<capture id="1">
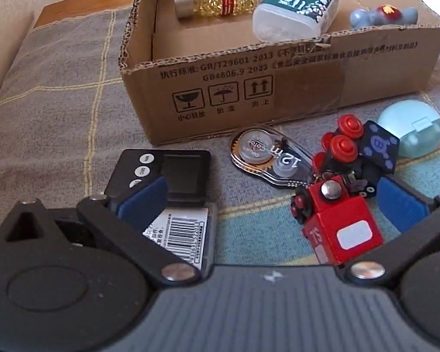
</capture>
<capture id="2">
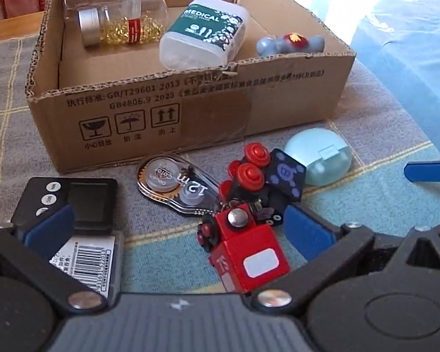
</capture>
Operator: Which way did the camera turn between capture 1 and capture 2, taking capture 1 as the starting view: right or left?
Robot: right
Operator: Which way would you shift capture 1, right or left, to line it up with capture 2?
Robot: left
